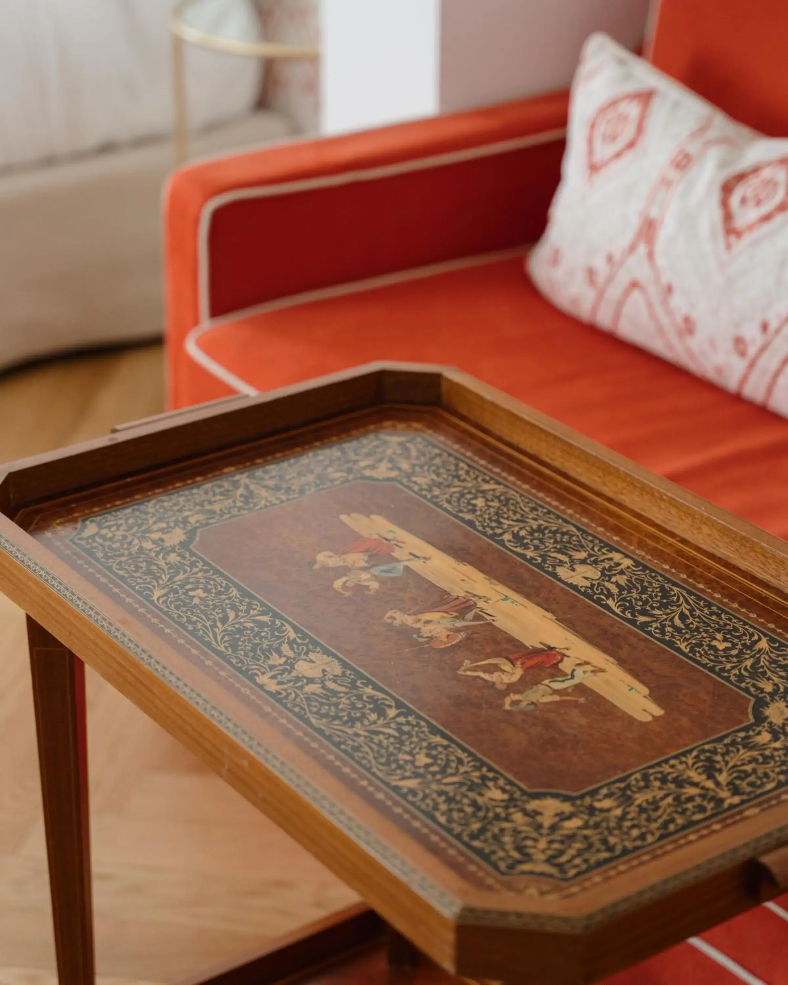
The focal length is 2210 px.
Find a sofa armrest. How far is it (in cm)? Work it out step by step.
Pixel: (355, 208)
Opposite edges: (168, 264), (561, 146)
Apparent span = √((561 - 168)² + (264 - 146)²) = 410 px
Actual span ≈ 60.0 cm
Distance from the camera = focal length · actual span / apparent span = 2210 · 60.0 / 410 = 323.4 cm
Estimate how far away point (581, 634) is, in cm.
225.6
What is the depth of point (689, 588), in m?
2.33
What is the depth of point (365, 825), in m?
2.00
